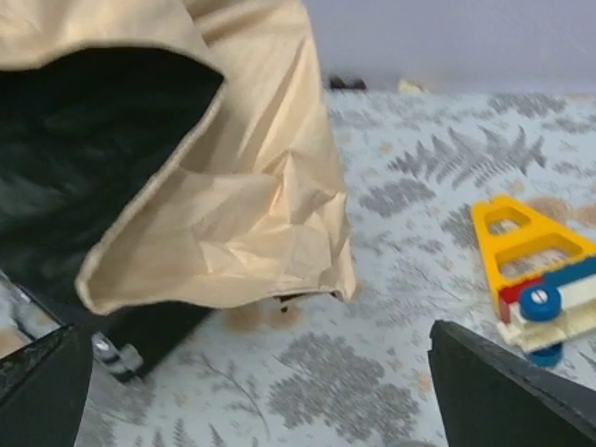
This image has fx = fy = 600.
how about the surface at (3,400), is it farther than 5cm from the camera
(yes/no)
yes
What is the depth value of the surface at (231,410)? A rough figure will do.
48cm
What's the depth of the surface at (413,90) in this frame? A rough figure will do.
75cm
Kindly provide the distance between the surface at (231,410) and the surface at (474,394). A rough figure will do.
39cm
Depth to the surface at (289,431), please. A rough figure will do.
45cm
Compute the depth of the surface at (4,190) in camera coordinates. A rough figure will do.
22cm
